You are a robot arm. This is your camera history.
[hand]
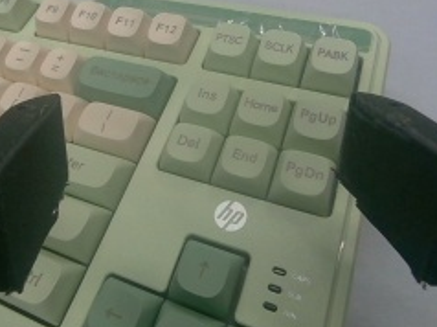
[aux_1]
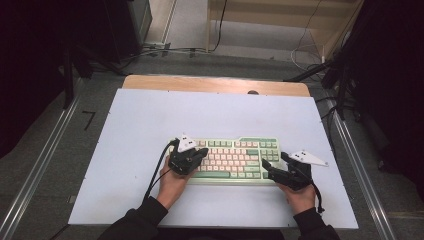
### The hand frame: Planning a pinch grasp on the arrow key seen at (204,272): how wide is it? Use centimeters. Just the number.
1.9

